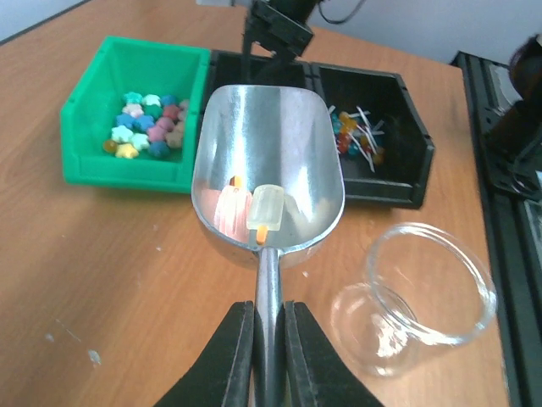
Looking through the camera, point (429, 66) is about 634 mm away.
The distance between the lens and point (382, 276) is 325 mm.
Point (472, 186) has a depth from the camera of 430 mm.
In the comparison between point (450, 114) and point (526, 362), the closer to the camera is point (526, 362).
